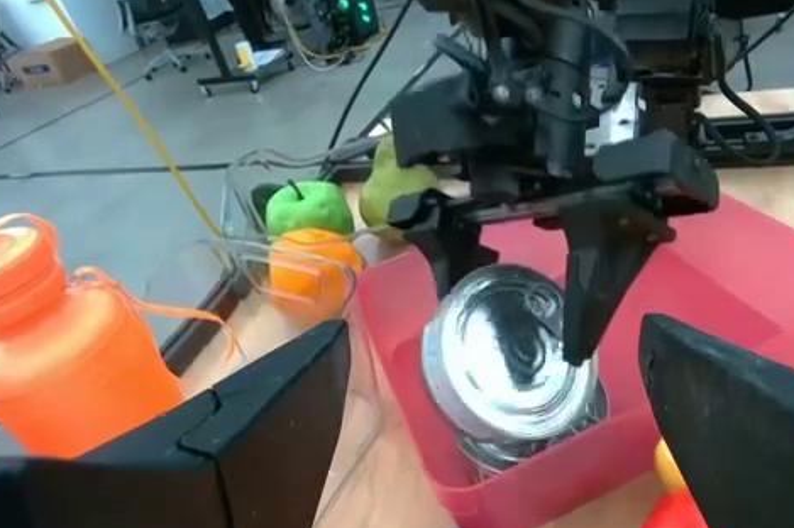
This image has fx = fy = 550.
Input: If x were measured leftward from the right edge, which of the pink bin located at (776,275) and the image centre would have the higher x, the object or the centre?
Output: the centre
Input: If the image were mirrored left to right before planning, on which side, right or left, would the pink bin located at (776,275) appear?
Output: left
